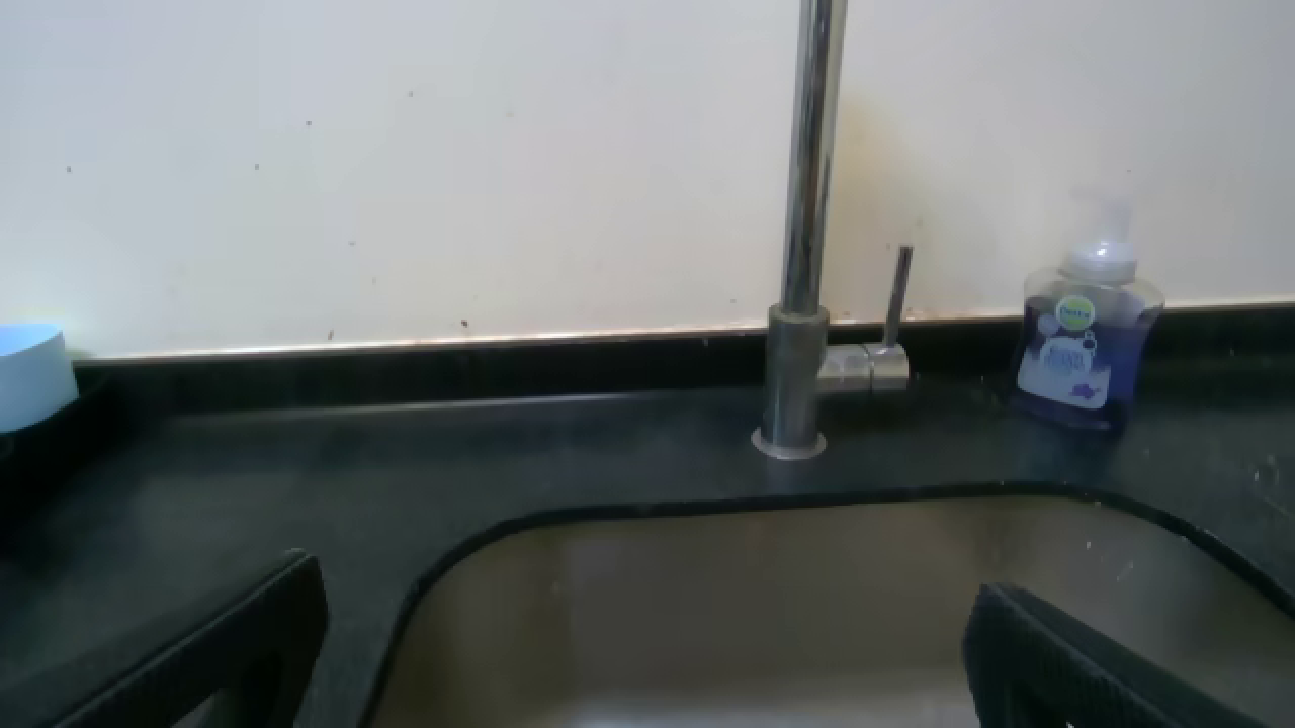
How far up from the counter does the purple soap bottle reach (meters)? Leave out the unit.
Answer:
0.112
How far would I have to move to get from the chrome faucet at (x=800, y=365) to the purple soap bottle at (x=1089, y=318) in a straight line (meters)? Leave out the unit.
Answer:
0.199
